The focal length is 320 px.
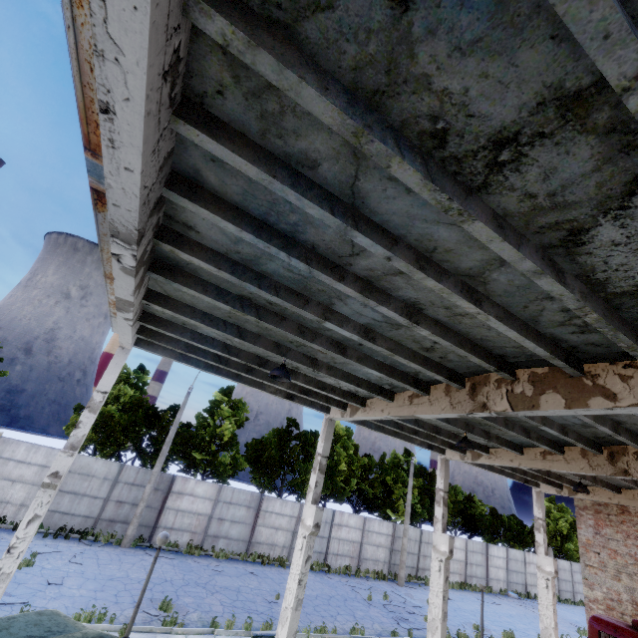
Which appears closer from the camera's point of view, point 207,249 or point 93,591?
point 207,249

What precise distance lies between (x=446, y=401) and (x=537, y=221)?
5.21 metres

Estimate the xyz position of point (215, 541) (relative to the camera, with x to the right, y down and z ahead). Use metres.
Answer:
(-6.46, 13.96, 19.98)

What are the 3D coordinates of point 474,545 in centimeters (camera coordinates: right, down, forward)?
(1468, 2147, 3020)

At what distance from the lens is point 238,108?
284cm

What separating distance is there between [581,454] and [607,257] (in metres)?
9.49

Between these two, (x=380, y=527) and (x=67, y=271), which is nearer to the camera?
(x=380, y=527)

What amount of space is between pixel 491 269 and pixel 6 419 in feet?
278

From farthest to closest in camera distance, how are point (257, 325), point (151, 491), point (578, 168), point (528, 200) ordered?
point (151, 491) → point (257, 325) → point (528, 200) → point (578, 168)

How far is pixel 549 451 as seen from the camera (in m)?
10.5

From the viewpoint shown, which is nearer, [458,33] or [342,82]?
[458,33]

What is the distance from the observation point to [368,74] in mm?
2311

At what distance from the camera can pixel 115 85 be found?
6.70ft

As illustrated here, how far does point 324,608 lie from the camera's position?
52.3 feet

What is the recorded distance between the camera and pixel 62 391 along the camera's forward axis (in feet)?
229

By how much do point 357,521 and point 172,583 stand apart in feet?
49.0

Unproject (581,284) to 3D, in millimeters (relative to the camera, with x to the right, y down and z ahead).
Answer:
(3007, -394, 3652)

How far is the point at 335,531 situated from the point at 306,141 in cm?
2743

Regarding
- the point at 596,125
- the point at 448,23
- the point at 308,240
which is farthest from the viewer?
the point at 308,240

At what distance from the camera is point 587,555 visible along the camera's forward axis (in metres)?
14.4

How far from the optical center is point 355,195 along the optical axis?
340cm

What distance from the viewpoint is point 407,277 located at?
4539 mm

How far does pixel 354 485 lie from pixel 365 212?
31741 millimetres
